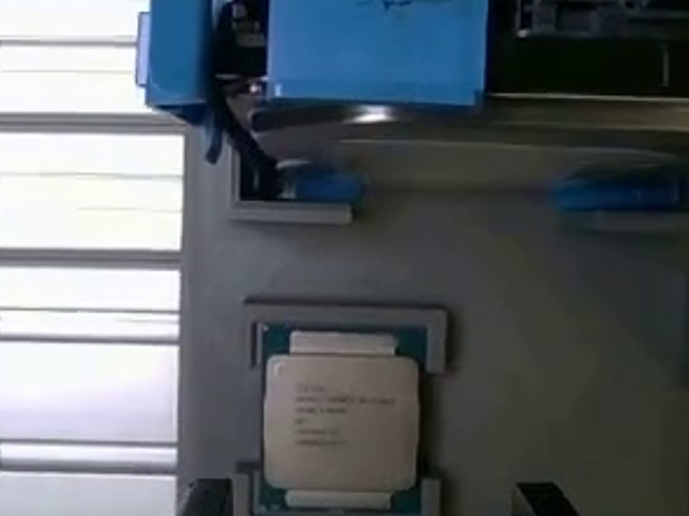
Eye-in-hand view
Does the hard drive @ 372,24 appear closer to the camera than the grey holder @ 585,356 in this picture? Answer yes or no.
yes
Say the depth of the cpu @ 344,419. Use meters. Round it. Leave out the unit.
0.25
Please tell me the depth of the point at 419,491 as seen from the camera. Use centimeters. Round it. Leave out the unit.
26
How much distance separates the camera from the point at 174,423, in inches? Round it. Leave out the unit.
11
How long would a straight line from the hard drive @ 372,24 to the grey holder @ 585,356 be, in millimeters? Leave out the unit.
180
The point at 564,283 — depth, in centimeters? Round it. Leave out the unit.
26
